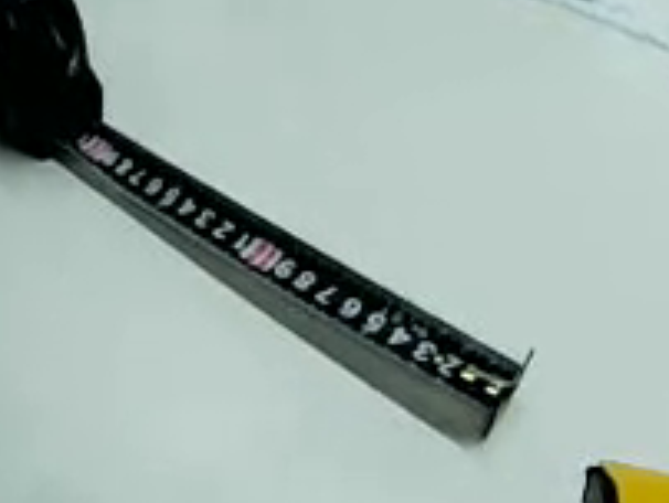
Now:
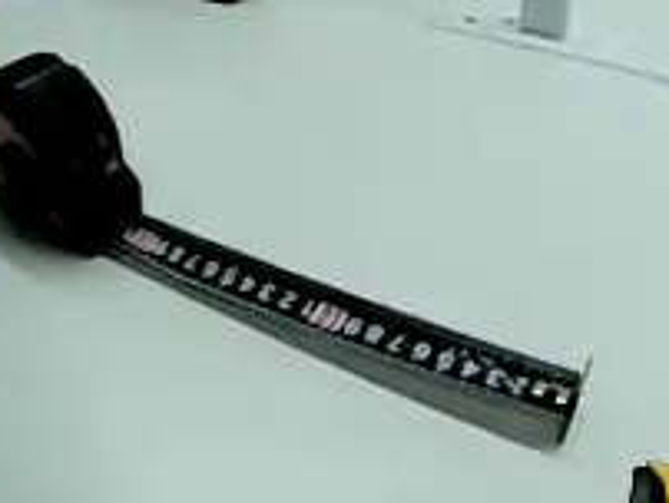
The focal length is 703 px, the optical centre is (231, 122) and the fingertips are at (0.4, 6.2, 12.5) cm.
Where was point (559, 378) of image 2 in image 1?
[496, 366]
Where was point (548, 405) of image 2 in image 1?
[475, 392]
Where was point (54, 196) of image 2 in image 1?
[13, 94]
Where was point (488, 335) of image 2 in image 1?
[426, 305]
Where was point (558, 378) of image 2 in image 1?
[493, 366]
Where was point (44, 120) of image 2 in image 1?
[7, 15]
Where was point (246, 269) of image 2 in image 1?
[189, 192]
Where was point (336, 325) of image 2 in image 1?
[267, 265]
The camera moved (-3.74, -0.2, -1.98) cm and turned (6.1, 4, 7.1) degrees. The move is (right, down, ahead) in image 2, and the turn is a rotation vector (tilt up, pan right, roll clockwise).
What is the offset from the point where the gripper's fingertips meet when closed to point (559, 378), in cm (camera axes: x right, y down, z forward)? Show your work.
In image 1: (496, 366)
Lens distortion: too large to triangulate
Depth by eye ~ 21.9 cm
Right of the camera ~ 11.7 cm
Down from the camera ~ 9.1 cm
Offset = (right, down, depth) - fingertips = (11.7, 9.1, 21.9) - (0.4, 6.2, 12.5) = (11.3, 2.9, 9.4) cm
Between the fingers? no
